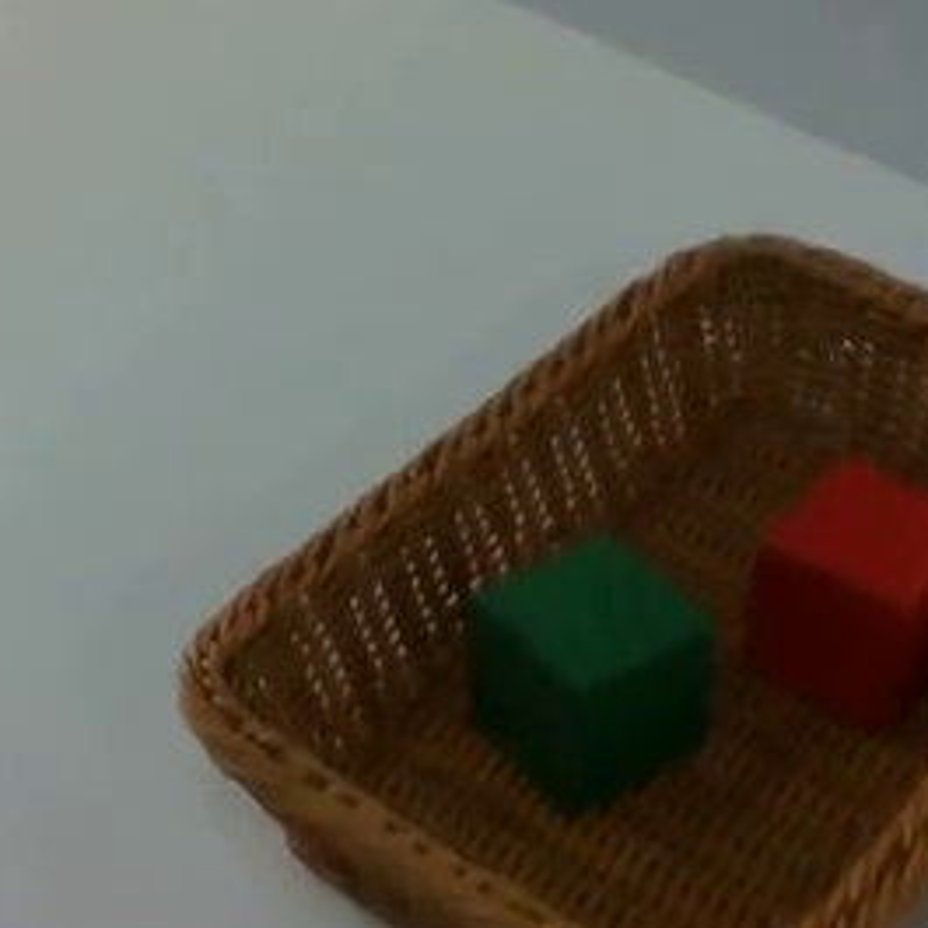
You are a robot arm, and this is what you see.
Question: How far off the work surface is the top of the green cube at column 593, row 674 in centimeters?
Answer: 6.3cm

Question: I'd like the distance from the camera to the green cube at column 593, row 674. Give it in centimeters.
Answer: 56.7cm

